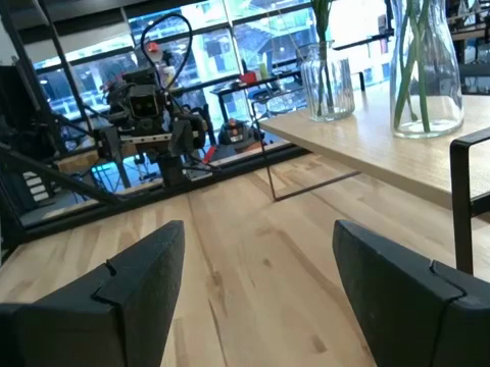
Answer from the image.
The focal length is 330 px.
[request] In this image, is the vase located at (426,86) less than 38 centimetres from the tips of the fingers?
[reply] yes
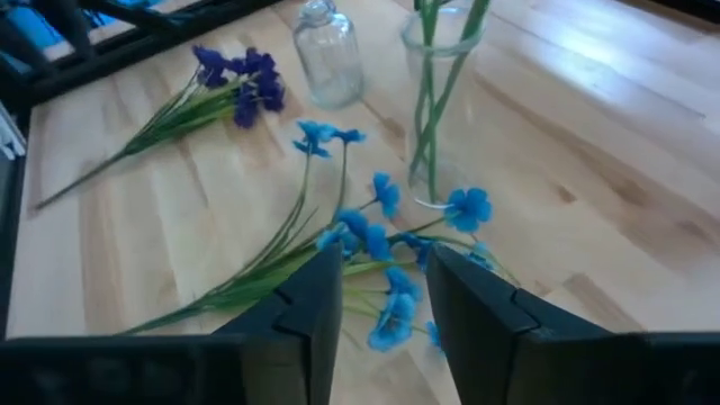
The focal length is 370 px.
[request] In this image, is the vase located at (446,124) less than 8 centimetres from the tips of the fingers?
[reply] no
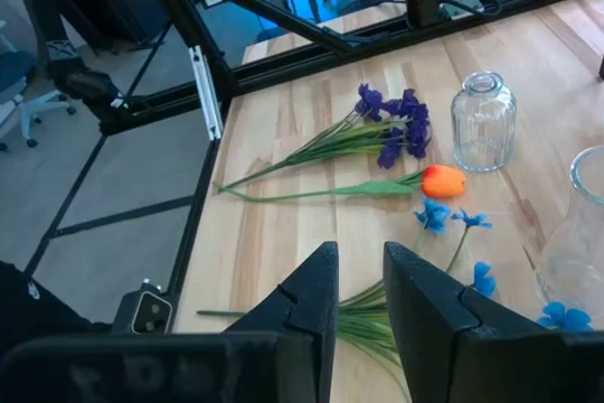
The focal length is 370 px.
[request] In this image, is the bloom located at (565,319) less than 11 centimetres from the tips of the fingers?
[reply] no
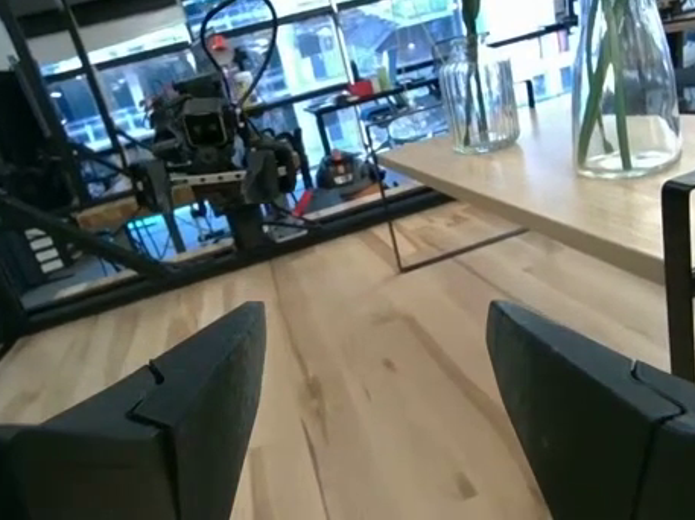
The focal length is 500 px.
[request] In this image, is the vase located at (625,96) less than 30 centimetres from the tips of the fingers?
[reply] yes
